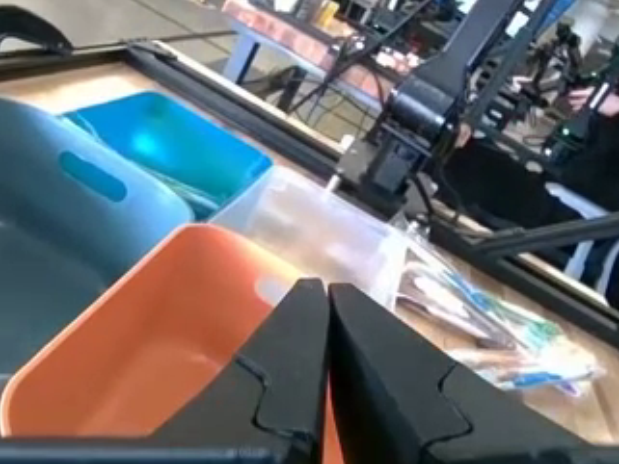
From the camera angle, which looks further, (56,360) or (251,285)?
(251,285)

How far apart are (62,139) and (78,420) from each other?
0.17 m

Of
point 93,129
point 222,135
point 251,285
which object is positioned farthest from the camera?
point 222,135

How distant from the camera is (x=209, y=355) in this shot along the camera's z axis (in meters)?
0.37

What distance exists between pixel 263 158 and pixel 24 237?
218 millimetres

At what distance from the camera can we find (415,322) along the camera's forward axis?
560 mm

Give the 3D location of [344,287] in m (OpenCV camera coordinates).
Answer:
(0.005, 0.009, 0.104)

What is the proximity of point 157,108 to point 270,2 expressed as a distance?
1582 millimetres

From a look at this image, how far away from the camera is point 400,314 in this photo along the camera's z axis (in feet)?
1.85

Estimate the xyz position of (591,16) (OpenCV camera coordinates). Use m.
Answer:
(1.887, -1.457, 4.270)

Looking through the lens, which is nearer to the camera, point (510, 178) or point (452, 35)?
point (452, 35)

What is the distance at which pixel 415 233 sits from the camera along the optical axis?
0.74 metres

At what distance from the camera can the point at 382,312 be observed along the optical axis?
91mm

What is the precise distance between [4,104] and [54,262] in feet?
0.32

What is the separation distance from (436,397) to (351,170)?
717mm

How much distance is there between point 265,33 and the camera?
1806 mm

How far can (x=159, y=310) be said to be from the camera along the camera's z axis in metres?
0.34

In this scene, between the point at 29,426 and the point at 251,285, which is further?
the point at 251,285

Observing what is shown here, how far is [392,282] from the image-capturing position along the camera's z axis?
46.5cm

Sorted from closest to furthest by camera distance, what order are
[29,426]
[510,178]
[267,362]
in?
[267,362] → [29,426] → [510,178]

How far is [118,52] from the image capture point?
75.9cm

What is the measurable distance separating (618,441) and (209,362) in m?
0.40

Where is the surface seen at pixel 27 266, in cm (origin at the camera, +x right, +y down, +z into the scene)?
(-16.7, 2.1, 36.1)
